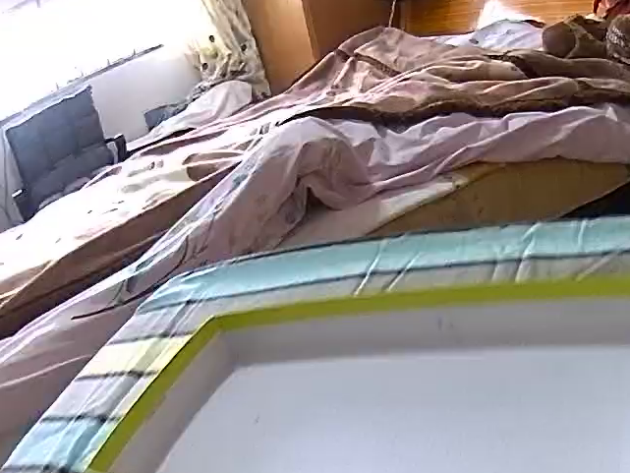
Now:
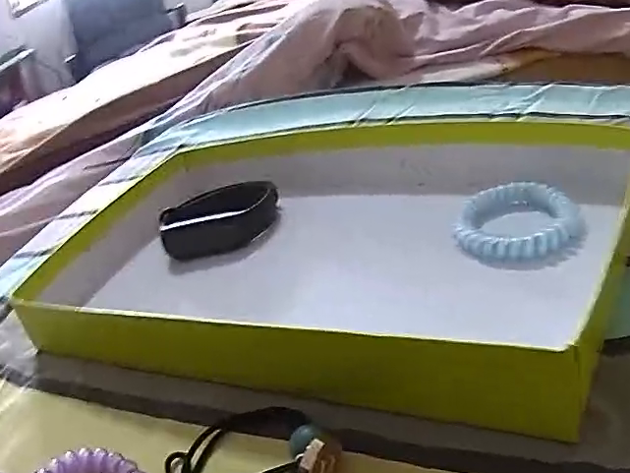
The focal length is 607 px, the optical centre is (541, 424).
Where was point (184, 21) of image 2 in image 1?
[125, 151]
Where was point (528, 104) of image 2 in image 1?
[523, 247]
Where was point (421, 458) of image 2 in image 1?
out of view
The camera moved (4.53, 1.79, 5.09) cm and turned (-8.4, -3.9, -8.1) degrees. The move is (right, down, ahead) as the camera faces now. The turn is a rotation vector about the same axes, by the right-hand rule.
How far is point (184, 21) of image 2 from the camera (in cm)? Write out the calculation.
Same point in image 1: (125, 151)
Lens distortion: too large to triangulate
Depth by eye ≈ 175.0 cm
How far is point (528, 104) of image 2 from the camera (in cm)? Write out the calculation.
Same point in image 1: (523, 247)
Lens distortion: too large to triangulate
Depth by eye ≈ 34.8 cm
